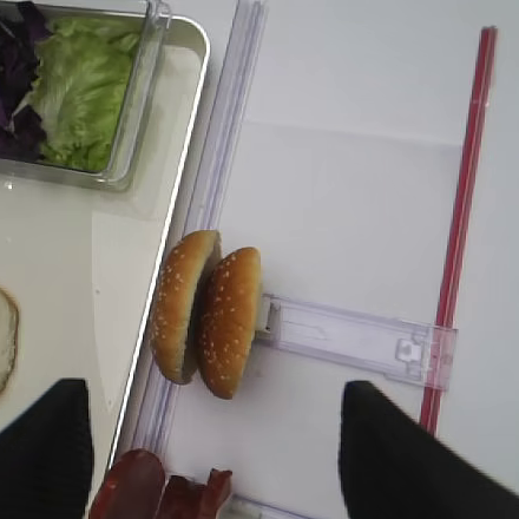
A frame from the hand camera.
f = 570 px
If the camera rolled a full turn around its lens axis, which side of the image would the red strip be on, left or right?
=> right
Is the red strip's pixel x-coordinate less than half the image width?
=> no
